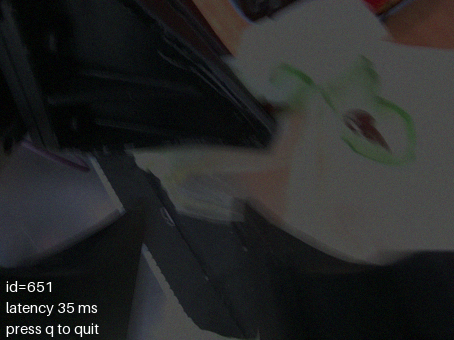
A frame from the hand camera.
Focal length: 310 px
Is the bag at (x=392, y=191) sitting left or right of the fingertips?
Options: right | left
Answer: right
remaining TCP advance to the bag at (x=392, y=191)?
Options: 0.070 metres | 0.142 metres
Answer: 0.070 metres
